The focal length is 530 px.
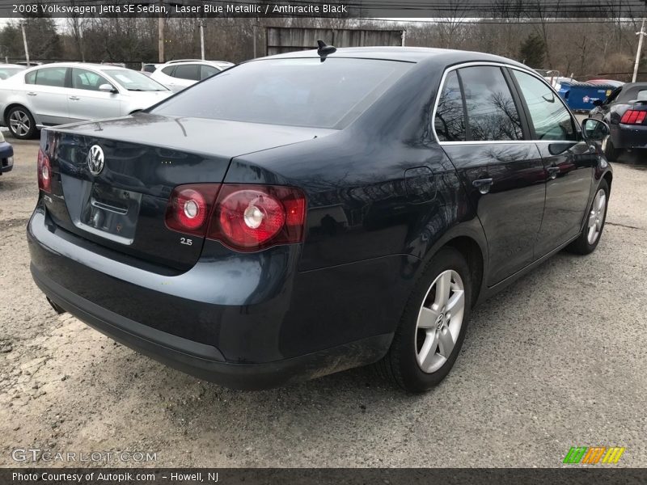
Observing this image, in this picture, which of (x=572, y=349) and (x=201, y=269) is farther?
(x=572, y=349)

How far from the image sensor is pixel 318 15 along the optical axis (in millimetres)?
37594

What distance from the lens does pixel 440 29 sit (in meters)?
49.8

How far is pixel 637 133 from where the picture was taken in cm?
922

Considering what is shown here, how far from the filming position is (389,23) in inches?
1449

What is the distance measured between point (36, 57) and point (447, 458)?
63204 mm

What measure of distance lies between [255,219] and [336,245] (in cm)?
32

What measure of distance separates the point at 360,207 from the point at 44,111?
10740mm

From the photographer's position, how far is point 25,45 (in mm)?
48469

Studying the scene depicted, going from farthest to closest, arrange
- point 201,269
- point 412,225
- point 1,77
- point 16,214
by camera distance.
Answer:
1. point 1,77
2. point 16,214
3. point 412,225
4. point 201,269

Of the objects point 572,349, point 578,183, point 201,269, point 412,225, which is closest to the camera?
point 201,269

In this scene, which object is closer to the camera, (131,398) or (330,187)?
(330,187)

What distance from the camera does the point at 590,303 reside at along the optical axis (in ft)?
12.2

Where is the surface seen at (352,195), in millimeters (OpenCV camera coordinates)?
(106, -175, 1953)

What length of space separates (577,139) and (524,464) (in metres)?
2.70

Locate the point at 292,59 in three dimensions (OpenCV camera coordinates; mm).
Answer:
(-184, -1082, 3127)

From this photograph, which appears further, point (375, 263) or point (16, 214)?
point (16, 214)

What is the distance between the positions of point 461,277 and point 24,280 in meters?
3.09

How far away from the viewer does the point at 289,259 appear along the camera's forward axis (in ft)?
5.84

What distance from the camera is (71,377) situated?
2656 millimetres

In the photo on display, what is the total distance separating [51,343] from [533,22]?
56.8 metres

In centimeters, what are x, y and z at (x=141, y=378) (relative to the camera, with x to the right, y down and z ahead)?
(-91, 69, 267)

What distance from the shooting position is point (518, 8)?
46000 mm
